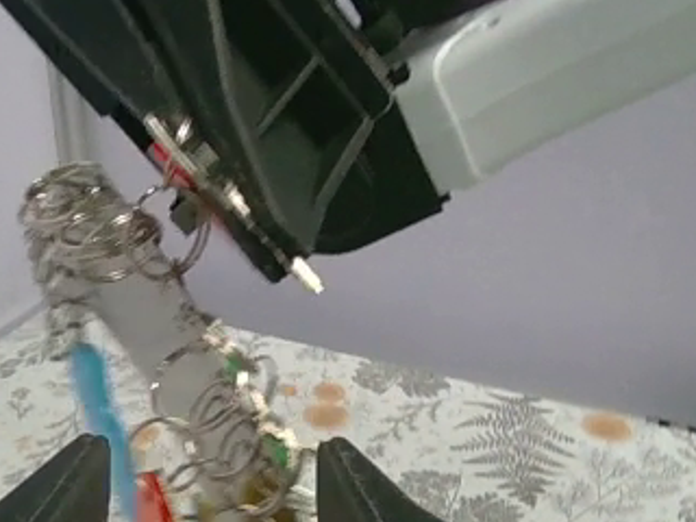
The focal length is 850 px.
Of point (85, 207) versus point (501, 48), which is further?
point (501, 48)

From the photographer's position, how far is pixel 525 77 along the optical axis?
330 millimetres

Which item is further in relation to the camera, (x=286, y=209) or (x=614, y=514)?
(x=614, y=514)

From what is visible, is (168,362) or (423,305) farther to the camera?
(423,305)

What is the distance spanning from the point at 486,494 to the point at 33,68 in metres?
0.629

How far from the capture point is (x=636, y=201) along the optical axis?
30.75 inches

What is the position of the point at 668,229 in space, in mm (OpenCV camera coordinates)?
(274, -25, 780)

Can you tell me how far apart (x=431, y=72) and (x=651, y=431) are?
530 millimetres

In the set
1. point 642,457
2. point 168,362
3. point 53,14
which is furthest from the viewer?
point 642,457

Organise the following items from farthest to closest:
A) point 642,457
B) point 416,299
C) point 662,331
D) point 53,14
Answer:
1. point 416,299
2. point 662,331
3. point 642,457
4. point 53,14

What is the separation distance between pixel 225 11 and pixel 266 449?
0.126m

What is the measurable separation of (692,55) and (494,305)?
0.537m

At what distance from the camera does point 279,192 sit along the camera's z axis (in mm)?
186

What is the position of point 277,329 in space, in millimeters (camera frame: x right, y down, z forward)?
(-80, 77, 946)

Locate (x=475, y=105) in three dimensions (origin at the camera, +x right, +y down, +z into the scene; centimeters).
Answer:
(4.6, -5.7, 33.1)

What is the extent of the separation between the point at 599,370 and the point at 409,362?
18.6cm

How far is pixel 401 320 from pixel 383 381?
0.356 feet

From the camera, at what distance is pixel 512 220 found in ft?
2.692

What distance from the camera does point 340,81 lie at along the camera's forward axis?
0.242 m

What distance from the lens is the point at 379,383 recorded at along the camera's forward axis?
80.1 cm

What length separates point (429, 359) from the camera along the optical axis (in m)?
0.899

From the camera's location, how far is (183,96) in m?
0.200

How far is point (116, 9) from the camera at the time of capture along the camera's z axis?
21.6 centimetres
